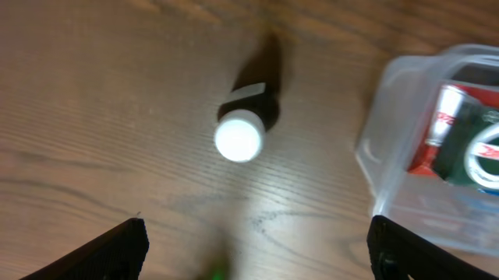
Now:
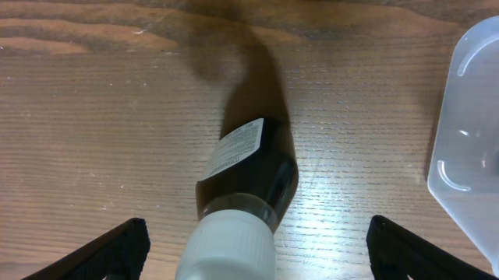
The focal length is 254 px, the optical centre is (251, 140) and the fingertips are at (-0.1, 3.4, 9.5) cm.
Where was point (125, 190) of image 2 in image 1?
[152, 115]
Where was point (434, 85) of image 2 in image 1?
[371, 88]
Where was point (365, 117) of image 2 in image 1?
[327, 100]
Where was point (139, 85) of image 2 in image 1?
[187, 42]
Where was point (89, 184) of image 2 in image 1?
[125, 105]
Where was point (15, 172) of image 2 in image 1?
[71, 82]
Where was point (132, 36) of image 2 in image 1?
[193, 8]
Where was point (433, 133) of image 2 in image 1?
[365, 119]
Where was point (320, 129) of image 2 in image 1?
[297, 100]
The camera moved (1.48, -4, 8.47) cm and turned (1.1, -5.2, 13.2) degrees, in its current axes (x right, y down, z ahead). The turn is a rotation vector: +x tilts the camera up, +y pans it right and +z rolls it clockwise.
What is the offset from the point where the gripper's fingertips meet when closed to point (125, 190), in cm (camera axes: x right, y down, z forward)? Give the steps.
In image 1: (152, 115)
Lens distortion: small
With the camera's turn undone = (152, 115) rotated by (-1.1, 5.2, -13.2) degrees = (175, 140)
Shift in x = 175 - 125 = 50 px
Pixels from centre = 175 - 251 = -76 px
Depth = (focal length × move right - pixels from centre × move ahead) / shift = (254 × 1.48 - (-76) × 8.47) / 50 = (375.92 - (-643.72)) / 50 = 1019.64 / 50 = 20.4 cm
Right of the camera = (x - centre x) × depth / focal length = (125 - 251) × 20.4 / 254 = -10.1 cm
Down from the camera = (y - centre y) × depth / focal length = (190 - 140) × 20.4 / 254 = 4.0 cm
Offset = (right, down, depth) - fingertips = (-10.1, 4.0, 20.4) - (-0.1, 3.4, 9.5) = (-10.0, 0.6, 10.9) cm
Would the fingertips close on that exact spot? no
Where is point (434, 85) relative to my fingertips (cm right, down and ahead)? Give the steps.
In image 1: (371, 88)
Lens distortion: small
With the camera's turn undone = (371, 88) rotated by (-1.1, 5.2, -13.2) degrees = (384, 61)
Shift in x = 384 - 434 = -50 px
Pixels from centre = 384 - 251 = 133 px
Depth = (focal length × move right - pixels from centre × move ahead) / shift = (254 × 1.48 - 133 × 8.47) / (-50) = (375.92 - 1126.51) / (-50) = -750.59 / (-50) = 15.0 cm
Right of the camera ≈ 10.9 cm
Down from the camera ≈ -3.4 cm
Offset = (right, down, depth) - fingertips = (10.9, -3.4, 15.0) - (-0.1, 3.4, 9.5) = (11.0, -6.8, 5.5) cm
Would the fingertips close on that exact spot? no
